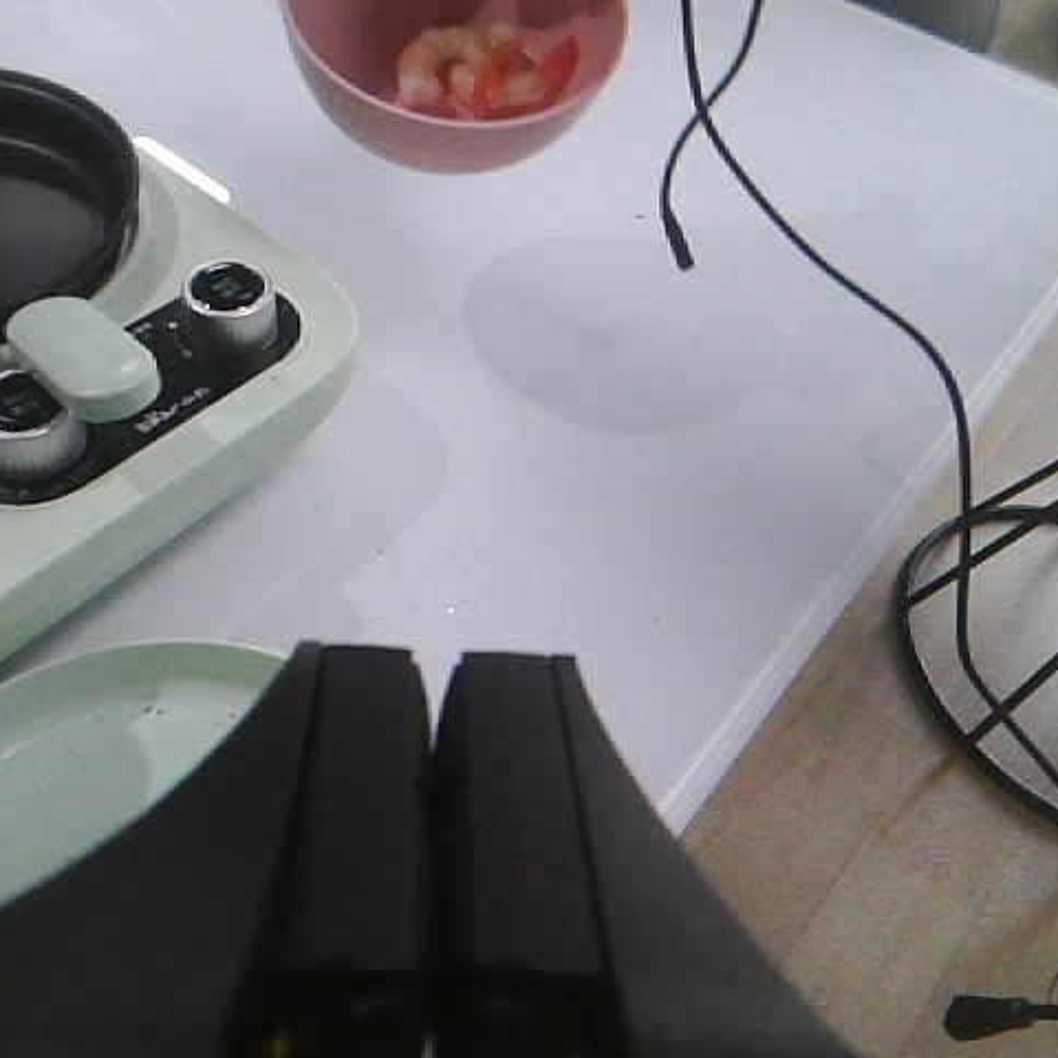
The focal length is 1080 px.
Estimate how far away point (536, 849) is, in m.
0.080
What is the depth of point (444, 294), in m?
0.513
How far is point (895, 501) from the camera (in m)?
0.455
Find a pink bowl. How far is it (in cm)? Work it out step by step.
Location: (347, 42)
Endpoints: (309, 85), (602, 85)
Span in the image = 602 - 309 = 293 px
Physical span ≈ 11.1 cm
Distance from the camera = focal length · physical span / span in the image = 1080 · 11.1 / 293 = 40.9 cm
